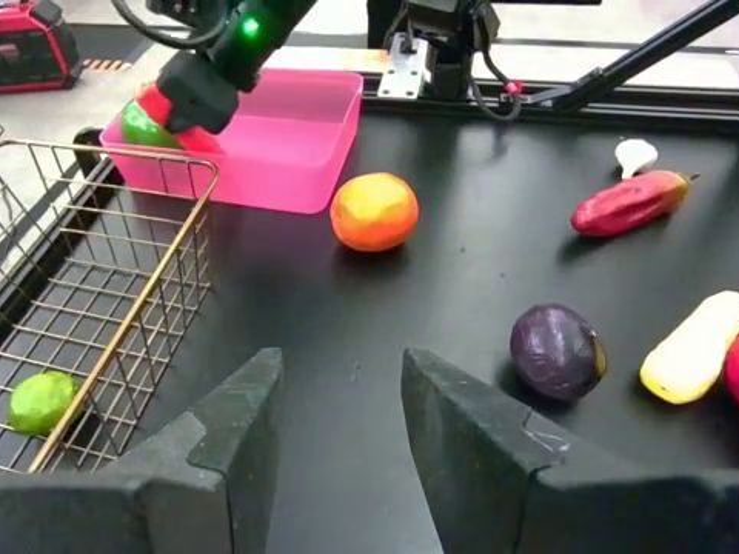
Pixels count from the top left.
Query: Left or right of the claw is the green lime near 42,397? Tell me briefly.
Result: Left, judging by the image.
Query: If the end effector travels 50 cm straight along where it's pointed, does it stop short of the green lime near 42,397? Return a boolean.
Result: False
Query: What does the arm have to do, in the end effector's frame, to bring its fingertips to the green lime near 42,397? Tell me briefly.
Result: It's 19.3 cm left, 14.2 cm down and 20.5 cm forward.
